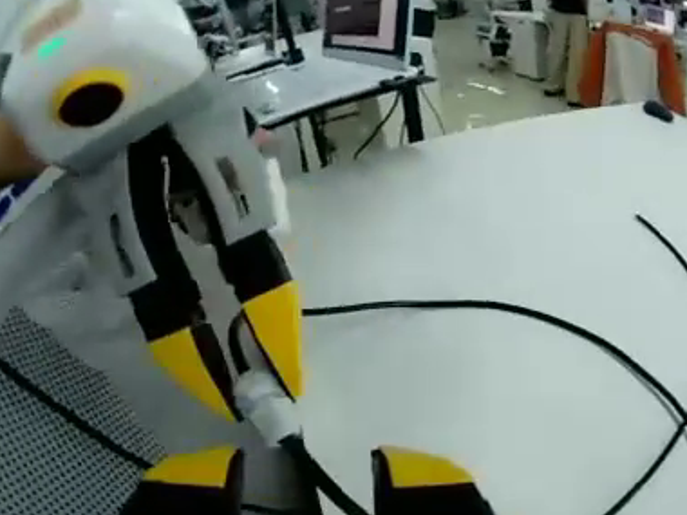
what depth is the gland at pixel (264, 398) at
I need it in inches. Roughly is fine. ~5in
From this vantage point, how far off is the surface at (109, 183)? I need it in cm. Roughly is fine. ~13cm
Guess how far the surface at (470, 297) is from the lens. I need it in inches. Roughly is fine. ~14in
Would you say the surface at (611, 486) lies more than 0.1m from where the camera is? Yes
